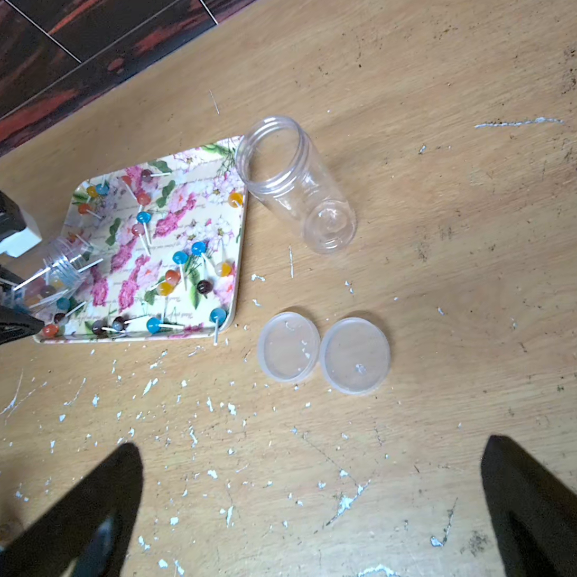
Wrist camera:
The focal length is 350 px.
Horizontal direction for moving the translucent lid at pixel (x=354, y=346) to the flower-print tray at pixel (x=189, y=188)? (left/right)

left

In screen terms, is the flower-print tray at pixel (x=189, y=188) up or down from the translucent lid?

up

Does the translucent lid have a width below 1 in? Answer yes or no.

no

